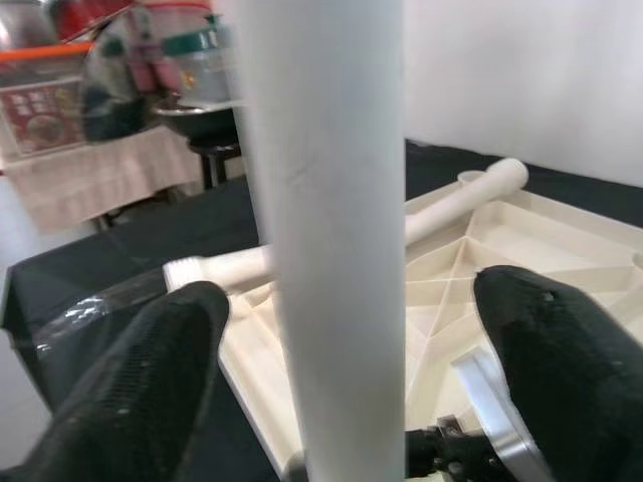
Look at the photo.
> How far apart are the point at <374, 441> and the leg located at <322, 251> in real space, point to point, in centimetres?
I get 5.4 centimetres.
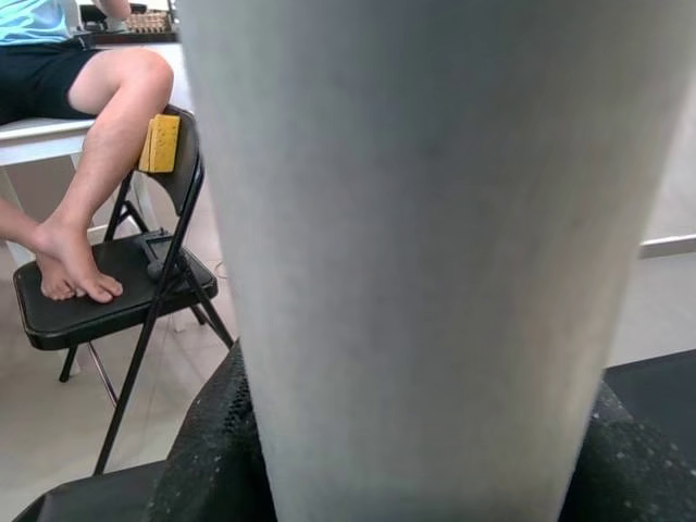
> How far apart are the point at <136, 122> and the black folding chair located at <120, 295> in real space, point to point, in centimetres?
I get 33.4 centimetres.
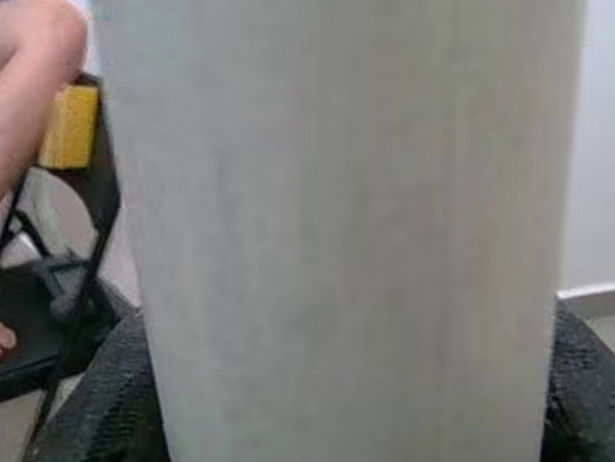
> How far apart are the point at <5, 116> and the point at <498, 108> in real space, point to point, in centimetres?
I get 94.0 centimetres.
